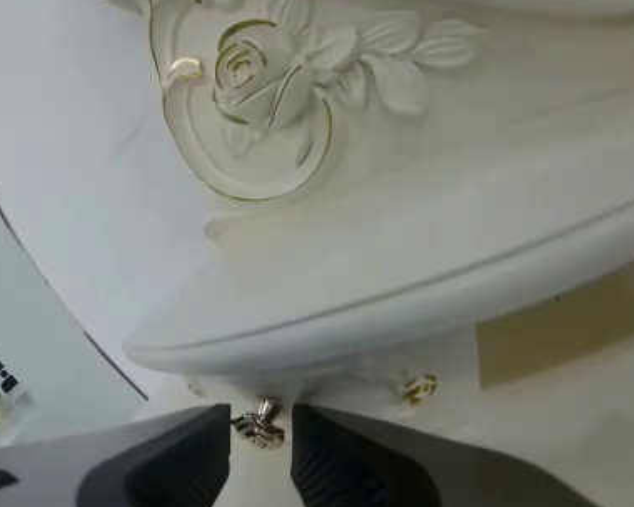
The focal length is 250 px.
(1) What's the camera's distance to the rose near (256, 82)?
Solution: 0.127 m
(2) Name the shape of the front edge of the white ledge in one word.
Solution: Curved
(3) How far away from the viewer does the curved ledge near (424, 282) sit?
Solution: 0.052 m
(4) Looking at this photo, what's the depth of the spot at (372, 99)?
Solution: 0.142 m
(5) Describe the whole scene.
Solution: A piece of ornate white furniture fills most of the view, with a carved rose, leaves and a scroll trimmed in gold above a rounded ledge. Below the ledge, two dark gripper fingers are positioned on either side of a small, shiny metallic knob. A pale surface and part of a light-coloured object are visible at the left.
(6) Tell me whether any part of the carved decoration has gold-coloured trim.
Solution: Yes, it does.
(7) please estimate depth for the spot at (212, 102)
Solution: 0.152 m
